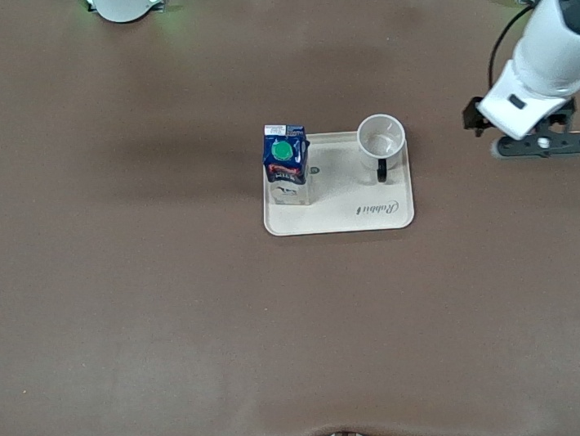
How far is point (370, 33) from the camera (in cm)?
124.5
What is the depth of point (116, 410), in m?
0.986
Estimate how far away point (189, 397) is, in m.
0.990
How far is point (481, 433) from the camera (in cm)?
95.1
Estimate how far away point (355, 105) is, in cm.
119.1
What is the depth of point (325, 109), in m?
1.195
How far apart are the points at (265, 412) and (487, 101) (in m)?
0.689
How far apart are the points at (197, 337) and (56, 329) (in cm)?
27.4
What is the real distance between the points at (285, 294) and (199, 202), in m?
0.267
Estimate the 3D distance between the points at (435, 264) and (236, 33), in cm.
69.8
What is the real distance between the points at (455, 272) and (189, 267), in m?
0.529
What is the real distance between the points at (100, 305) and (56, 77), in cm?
54.5
